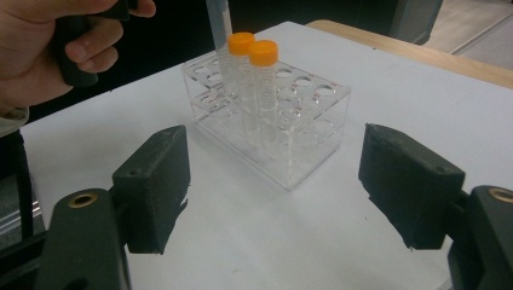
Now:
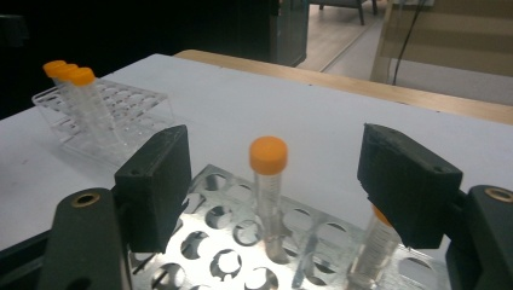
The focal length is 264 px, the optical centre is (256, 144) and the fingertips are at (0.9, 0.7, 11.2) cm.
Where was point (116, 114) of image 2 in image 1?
[285, 107]
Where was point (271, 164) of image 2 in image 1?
out of view
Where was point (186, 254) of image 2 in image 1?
out of view
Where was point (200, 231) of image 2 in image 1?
out of view
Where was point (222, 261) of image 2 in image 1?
out of view
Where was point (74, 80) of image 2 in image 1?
[253, 56]
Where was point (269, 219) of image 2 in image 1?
out of view
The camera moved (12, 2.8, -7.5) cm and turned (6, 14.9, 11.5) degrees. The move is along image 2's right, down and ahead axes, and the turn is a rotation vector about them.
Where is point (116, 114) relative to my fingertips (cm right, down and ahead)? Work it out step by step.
In image 1: (285, 107)
Lens distortion: small
Corrected for the turn = (285, 107) rotated by (-6, -14.9, -11.5) degrees = (211, 137)
Parallax in x = 211 − 116 = 95 px
Pixels from centre = 211 − 256 = -45 px
Depth = (focal length × move right − pixels from centre × move ahead) ÷ parallax = (264 × 12 − (-45) × (-7.5)) ÷ 95 = (3168 − 337.5) ÷ 95 = 2830.5 ÷ 95 = 29.8 cm
Right of the camera = (x − centre x) × depth ÷ focal length = (116 − 256) × 29.8 ÷ 264 = -15.8 cm
Down from the camera = (y − centre y) × depth ÷ focal length = (114 − 144) × 29.8 ÷ 264 = -3.4 cm
Offset = (right, down, depth) − fingertips = (-15.8, -3.4, 29.8) − (0.9, 0.7, 11.2) = (-16.7, -4.1, 18.6) cm
Would closing now pinch that exact spot? no
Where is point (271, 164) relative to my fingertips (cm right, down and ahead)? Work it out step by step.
In image 1: out of view, so can't triangulate
Depth ≈ 13.7 cm
Right of the camera = (x − centre x) × depth ÷ focal length = (271 − 256) × 13.7 ÷ 264 = 0.8 cm
Down from the camera = (y − centre y) × depth ÷ focal length = (164 − 144) × 13.7 ÷ 264 = 1.0 cm
Offset = (right, down, depth) − fingertips = (0.8, 1.0, 13.7) − (0.9, 0.7, 11.2) = (-0.1, 0.3, 2.5) cm
Would closing now pinch that exact spot? no
